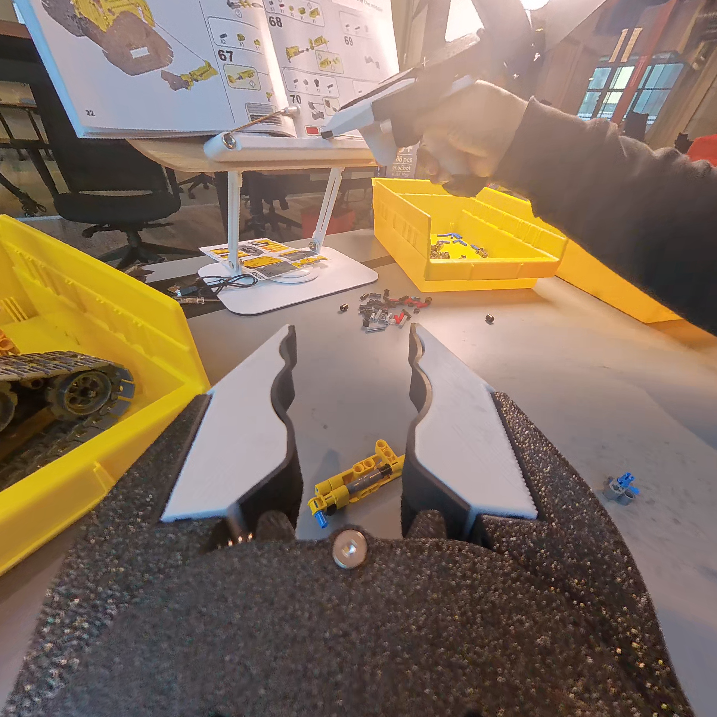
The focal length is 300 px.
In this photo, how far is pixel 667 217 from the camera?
0.258m

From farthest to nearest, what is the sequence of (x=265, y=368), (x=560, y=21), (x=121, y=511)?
(x=560, y=21) → (x=265, y=368) → (x=121, y=511)

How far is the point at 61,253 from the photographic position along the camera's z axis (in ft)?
0.705

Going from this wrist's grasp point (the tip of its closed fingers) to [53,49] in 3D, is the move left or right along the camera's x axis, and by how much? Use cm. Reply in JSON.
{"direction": "left", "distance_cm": 19.4}

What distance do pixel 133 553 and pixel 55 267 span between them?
0.283 metres

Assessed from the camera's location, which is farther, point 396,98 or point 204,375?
point 396,98

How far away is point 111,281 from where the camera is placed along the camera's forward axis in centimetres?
19.1

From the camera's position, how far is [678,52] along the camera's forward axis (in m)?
4.275

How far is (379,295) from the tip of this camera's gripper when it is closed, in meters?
0.265

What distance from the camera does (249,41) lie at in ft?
0.847

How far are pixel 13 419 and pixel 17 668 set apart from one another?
129mm

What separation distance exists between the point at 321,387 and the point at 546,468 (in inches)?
8.29

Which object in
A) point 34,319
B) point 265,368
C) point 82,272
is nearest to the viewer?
point 265,368

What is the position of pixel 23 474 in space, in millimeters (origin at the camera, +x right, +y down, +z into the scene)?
(-196, 68, 176)

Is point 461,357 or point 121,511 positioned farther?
point 461,357

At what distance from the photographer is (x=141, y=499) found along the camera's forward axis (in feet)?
0.208

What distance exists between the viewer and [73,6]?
0.637ft

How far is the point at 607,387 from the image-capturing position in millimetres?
293

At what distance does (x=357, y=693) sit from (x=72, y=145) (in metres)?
2.404

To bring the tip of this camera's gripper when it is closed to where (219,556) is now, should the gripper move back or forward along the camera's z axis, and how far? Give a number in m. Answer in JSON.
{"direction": "back", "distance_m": 0.102}

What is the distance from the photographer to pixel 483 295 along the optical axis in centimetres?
43.4

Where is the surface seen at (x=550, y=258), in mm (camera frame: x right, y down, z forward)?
(270, -141, 422)

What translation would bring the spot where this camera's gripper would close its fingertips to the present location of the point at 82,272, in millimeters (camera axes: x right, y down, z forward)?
(-193, -45, 57)

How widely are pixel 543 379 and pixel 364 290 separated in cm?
24.5

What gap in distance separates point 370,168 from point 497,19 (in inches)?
83.95

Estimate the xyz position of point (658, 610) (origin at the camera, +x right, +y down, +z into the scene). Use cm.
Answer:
(15.5, 13.0, 15.5)

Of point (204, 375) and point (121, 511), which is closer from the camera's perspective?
point (121, 511)
